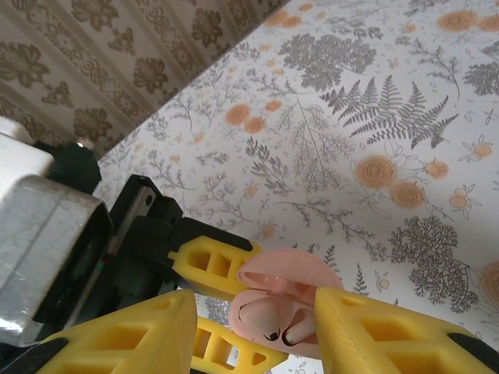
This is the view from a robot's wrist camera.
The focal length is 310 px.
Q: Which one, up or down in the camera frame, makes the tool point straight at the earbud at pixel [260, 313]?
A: Down
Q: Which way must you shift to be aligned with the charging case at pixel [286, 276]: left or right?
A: Right
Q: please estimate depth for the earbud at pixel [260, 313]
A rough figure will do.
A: 126 mm
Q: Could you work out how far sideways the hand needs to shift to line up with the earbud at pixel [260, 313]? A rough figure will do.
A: 3 mm right
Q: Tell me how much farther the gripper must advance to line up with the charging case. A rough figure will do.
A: 27 mm
